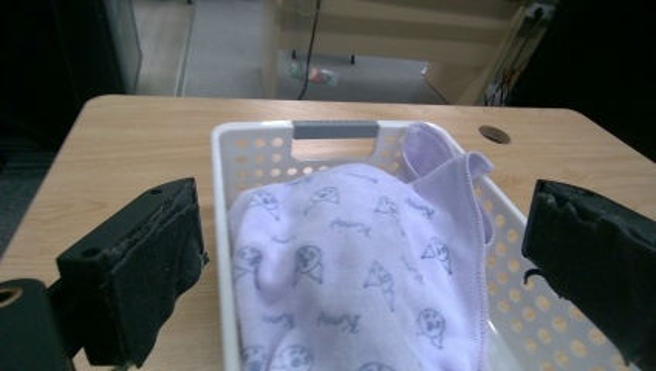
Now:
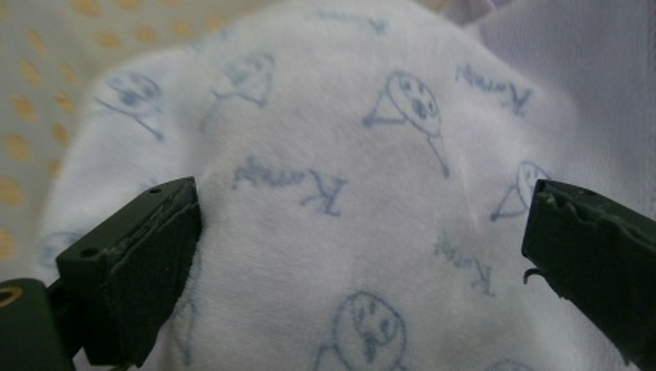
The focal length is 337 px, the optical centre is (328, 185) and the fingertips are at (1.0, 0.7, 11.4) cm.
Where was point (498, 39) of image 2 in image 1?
[420, 189]
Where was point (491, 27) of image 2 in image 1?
[417, 184]
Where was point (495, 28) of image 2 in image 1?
[419, 185]
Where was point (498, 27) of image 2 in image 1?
[420, 184]
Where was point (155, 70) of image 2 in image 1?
[274, 191]
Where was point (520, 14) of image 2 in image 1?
[428, 180]
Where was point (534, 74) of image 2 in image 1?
[435, 204]
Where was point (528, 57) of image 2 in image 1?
[433, 199]
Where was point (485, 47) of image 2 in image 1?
[415, 192]
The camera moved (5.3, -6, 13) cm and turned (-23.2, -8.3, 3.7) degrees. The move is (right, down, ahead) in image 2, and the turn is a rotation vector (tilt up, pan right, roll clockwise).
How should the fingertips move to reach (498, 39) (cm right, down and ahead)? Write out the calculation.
Match in image 1: (420, 189)
Lens distortion: small
With the camera's turn undone = (420, 189) rotated by (23.2, 8.3, -3.7) degrees = (482, 32)
Disparity in x = 482 - 498 = -16 px
Pixels from centre = 482 - 328 = 154 px
Depth = (focal length * move right - pixels from centre * move ahead) / disparity = (337 * 5.3 - 154 * 13) / (-16) = (1786.1 - 2002) / (-16) = -215.9 / (-16) = 13.5 cm
Right of the camera ≈ 6.9 cm
Down from the camera ≈ -6.0 cm
From the fingertips = (right, down, depth) - fingertips = (6.9, -6.0, 13.5) - (1.0, 0.7, 11.4) = (5.9, -6.7, 2.1) cm
If I closed now, would that point be between the fingertips? no
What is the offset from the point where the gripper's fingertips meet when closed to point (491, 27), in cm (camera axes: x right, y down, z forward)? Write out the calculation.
Match in image 1: (417, 184)
Lens distortion: small, but the point shifts too little to triangulate reliably
Depth ≈ 12.4 cm
Right of the camera = (x - centre x) * depth / focal length = (491 - 328) * 12.4 / 337 = 6.0 cm
Down from the camera = (y - centre y) * depth / focal length = (27 - 185) * 12.4 / 337 = -5.8 cm
From the fingertips = (right, down, depth) - fingertips = (6.0, -5.8, 12.4) - (1.0, 0.7, 11.4) = (5.0, -6.5, 1.0) cm
If I closed now, would that point be between the fingertips? no
